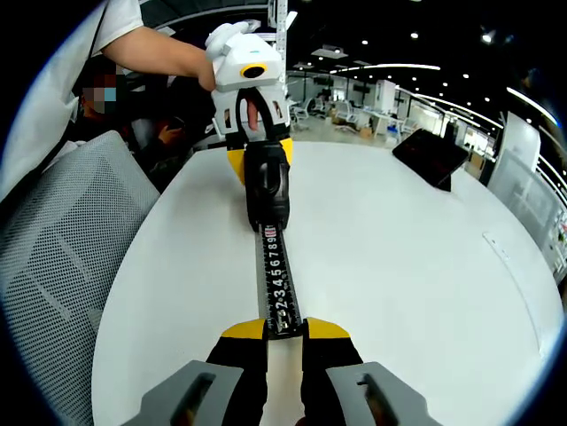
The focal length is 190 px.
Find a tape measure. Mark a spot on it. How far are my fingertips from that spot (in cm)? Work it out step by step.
Where the fingertips would meet: at (292, 310), depth ≈ 12.5 cm
Tape measure: at (282, 310), depth ≈ 11.6 cm
Ahead = object depth - fingertip depth = 11.6 - 12.5 = -0.9 cm
Right of the fingertips ≈ -0.7 cm
Down from the fingertips ≈ -0.5 cm
Straight-line distance = sqrt(ahead^2 + right^2 + down^2) = sqrt((-0.9)^2 + (-0.7)^2 + (-0.5)^2) = 1.2 cm
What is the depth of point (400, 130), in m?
3.406
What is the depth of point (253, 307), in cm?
14.2
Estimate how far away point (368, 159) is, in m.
0.427
